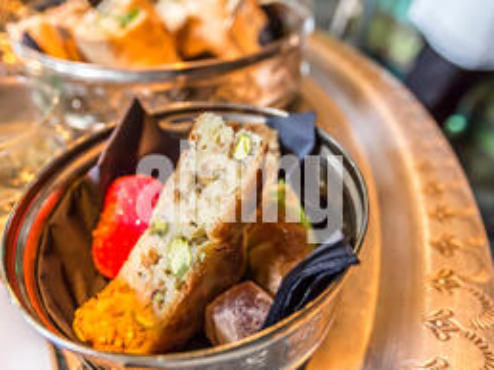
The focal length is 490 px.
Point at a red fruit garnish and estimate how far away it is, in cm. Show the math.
Position in the image: (123, 221)
Edge pixels: (100, 271), (142, 177)
Span in pixels = sqrt((142 - 100)**2 + (271 - 177)**2) = 103 px
Physical span ~ 3.8 cm
Depth = focal length * physical span / span in pixels = 490 * 3.8 / 103 = 18.1 cm
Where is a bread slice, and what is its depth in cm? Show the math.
Position in the image: (184, 244)
Edge pixels: (121, 351), (255, 125)
Span in pixels = sqrt((255 - 121)**2 + (351 - 125)**2) = 263 px
Physical span ~ 8.5 cm
Depth = focal length * physical span / span in pixels = 490 * 8.5 / 263 = 15.8 cm
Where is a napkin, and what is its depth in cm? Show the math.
Position in the image: (291, 140)
Edge pixels: (119, 121), (345, 269)
Span in pixels = sqrt((345 - 119)**2 + (269 - 121)**2) = 270 px
Physical span ~ 10.5 cm
Depth = focal length * physical span / span in pixels = 490 * 10.5 / 270 = 19.1 cm
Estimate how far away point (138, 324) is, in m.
0.16
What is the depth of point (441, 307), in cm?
20.0
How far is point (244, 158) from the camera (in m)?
0.16
